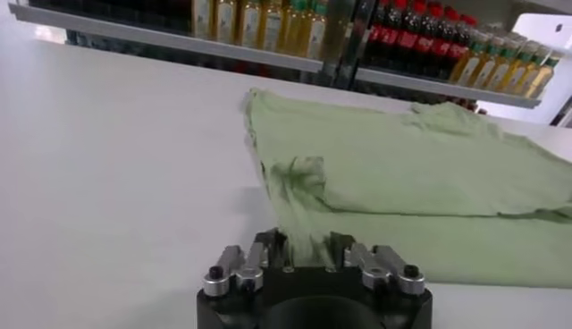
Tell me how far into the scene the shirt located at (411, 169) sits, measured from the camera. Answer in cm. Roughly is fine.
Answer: about 37 centimetres
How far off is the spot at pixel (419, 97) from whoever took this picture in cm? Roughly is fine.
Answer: about 136 centimetres
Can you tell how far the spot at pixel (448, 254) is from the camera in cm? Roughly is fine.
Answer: about 26 centimetres
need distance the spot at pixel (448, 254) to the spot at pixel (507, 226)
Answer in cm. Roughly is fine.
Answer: about 11 centimetres
